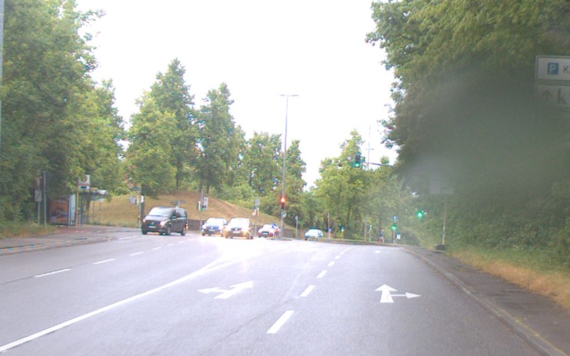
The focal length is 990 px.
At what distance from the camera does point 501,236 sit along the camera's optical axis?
32.6m

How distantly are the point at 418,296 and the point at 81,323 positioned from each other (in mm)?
7629

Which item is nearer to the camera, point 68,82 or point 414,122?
point 414,122

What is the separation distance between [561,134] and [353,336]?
682cm

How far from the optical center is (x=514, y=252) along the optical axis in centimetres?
2571

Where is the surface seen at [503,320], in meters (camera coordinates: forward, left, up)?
(14.26, -3.21, -2.01)

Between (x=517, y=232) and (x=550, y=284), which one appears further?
(x=517, y=232)

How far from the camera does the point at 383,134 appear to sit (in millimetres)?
42386

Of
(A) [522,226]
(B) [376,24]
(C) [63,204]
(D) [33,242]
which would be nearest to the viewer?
(B) [376,24]

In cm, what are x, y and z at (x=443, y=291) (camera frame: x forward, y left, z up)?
(2042, -332, -226)

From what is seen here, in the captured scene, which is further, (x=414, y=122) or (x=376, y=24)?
(x=414, y=122)

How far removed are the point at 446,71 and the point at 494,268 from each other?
8307 millimetres

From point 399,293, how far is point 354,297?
50.8 inches

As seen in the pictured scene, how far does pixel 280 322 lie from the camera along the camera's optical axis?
14.1 meters

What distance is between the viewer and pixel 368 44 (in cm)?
2337

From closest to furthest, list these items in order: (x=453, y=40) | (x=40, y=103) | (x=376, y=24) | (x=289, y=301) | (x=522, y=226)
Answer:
(x=289, y=301)
(x=453, y=40)
(x=376, y=24)
(x=522, y=226)
(x=40, y=103)

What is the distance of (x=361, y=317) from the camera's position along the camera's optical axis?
48.4 feet

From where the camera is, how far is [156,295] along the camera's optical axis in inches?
723

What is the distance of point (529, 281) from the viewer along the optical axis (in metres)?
20.9

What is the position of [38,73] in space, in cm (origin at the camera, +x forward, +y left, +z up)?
(4460, 1062, 430)

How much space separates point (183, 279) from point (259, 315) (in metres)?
7.85

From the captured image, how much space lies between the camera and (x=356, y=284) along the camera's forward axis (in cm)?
2213

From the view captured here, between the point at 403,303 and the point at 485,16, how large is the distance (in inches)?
233
